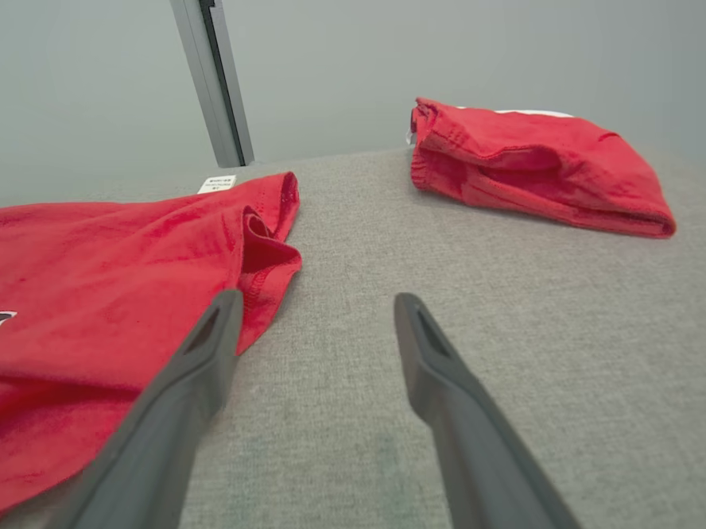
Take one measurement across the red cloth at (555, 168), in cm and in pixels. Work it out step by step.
True size ≈ 14.0 cm
Endpoints: (415, 148), (659, 184)
Size in pixels = √((659 − 415)² + (184 − 148)²) = 247 px
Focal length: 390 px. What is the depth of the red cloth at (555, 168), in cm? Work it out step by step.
Distance from the camera = focal length × true size ÷ size in pixels = 390 × 14.0 ÷ 247 = 22.1 cm
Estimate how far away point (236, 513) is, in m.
0.127
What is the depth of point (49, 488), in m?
0.135
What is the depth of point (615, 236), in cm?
21.6
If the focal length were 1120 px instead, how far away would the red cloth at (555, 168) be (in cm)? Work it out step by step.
Distance from the camera = focal length × true size ÷ size in pixels = 1120 × 14.0 ÷ 247 = 63.5 cm
